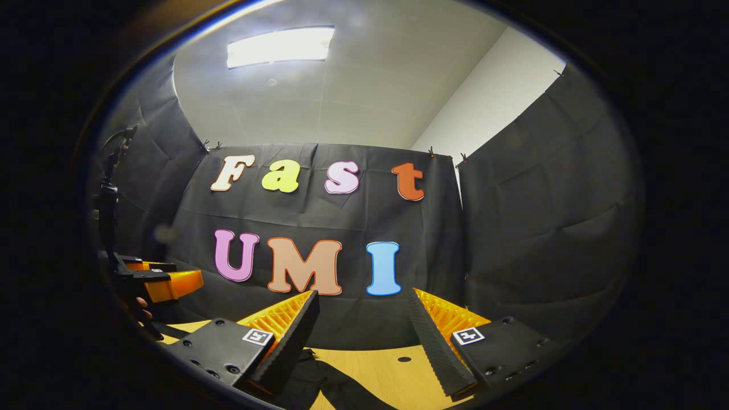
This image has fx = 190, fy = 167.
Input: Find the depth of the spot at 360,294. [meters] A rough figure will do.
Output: It's 0.81 meters away.
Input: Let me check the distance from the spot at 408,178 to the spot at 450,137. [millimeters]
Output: 978 millimeters
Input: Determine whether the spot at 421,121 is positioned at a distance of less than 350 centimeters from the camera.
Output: yep
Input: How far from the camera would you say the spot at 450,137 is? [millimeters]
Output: Maybe 1534 millimeters.
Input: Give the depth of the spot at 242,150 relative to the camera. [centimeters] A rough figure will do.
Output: Approximately 101 centimeters.
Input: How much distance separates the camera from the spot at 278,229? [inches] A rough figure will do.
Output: It's roughly 35 inches from the lens.
